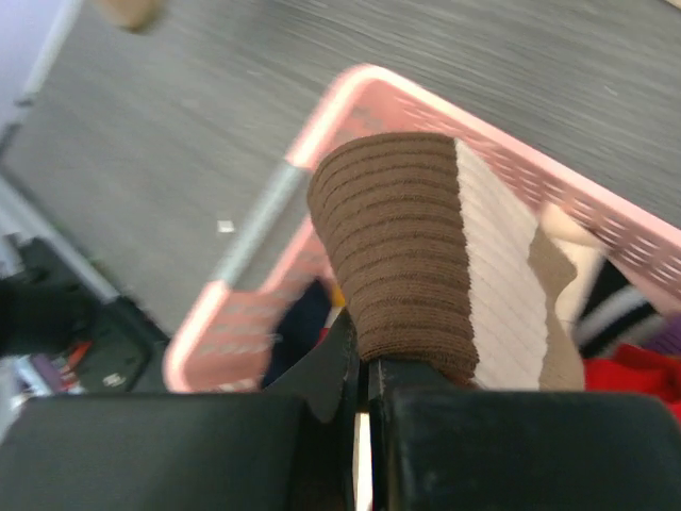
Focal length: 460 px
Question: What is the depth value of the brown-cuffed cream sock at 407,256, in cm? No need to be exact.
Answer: It's 10 cm away.

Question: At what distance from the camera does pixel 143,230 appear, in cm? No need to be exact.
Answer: Pixel 143,230 sits about 42 cm away.

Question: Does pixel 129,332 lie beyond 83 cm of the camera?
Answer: no

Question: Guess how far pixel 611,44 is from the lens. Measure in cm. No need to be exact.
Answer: It's 26 cm away.

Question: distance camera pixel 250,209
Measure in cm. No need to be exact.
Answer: I'd say 36 cm.

